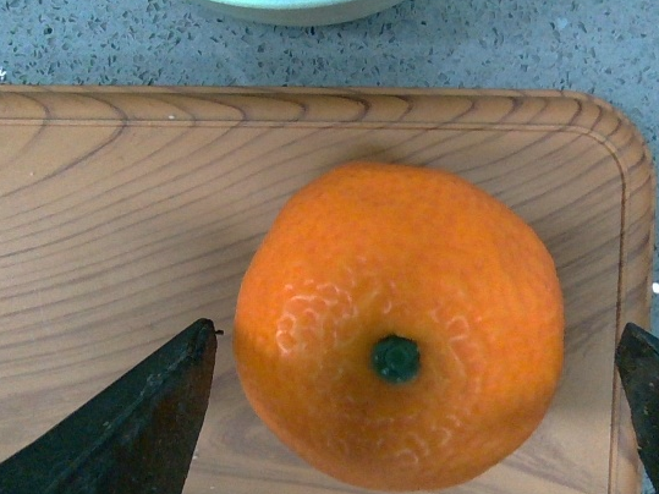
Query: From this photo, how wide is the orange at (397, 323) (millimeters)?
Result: 64 millimetres
